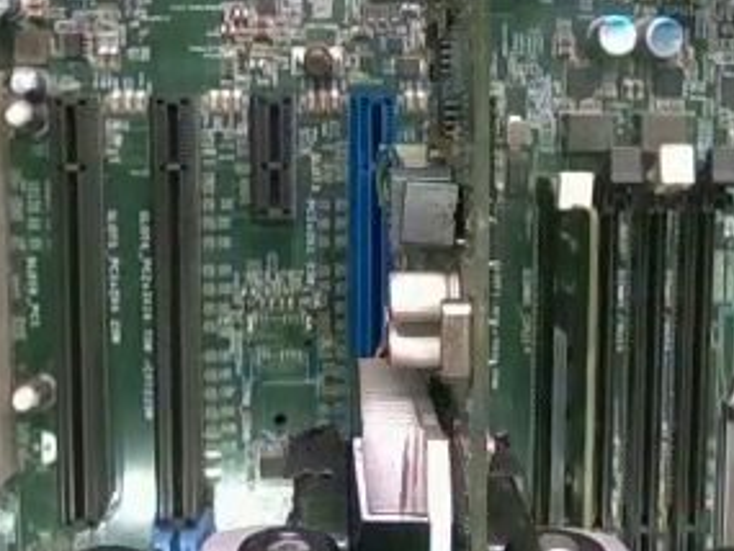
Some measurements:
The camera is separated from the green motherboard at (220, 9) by 0.206 m.
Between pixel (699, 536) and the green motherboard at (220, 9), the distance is 0.153 m.
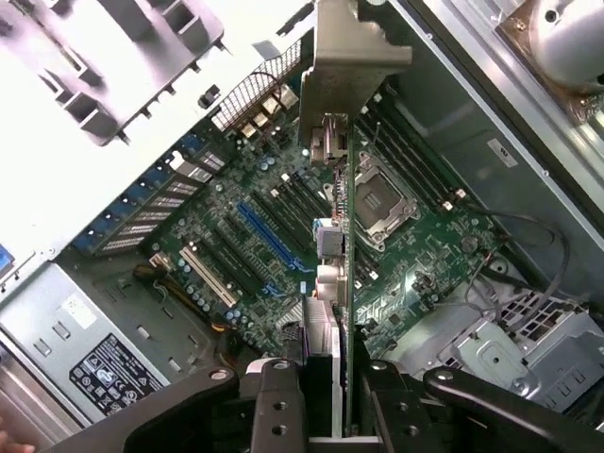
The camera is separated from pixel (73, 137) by 0.443 m.
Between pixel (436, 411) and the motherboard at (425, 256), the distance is 0.355 m.
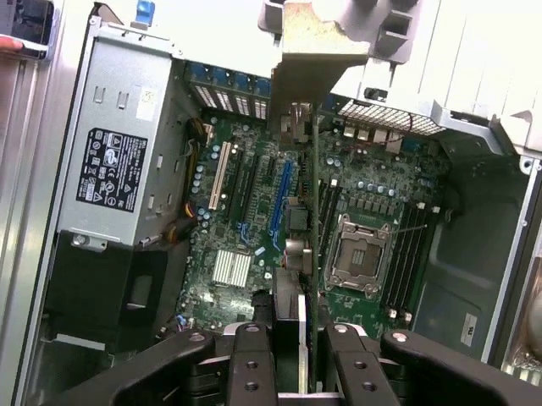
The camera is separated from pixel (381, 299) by 0.439 m.
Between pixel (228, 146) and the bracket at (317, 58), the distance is 0.334 m.
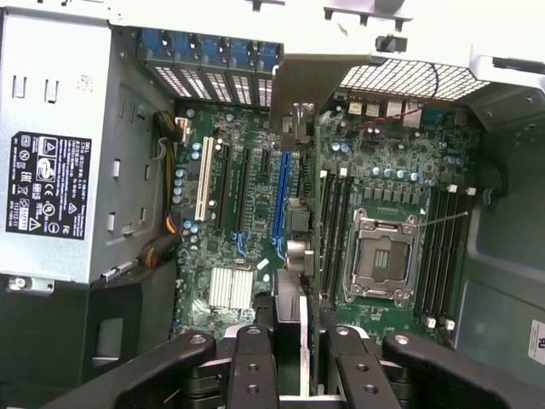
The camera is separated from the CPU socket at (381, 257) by 0.360 m.
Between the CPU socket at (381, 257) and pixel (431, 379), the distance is 0.277 m.
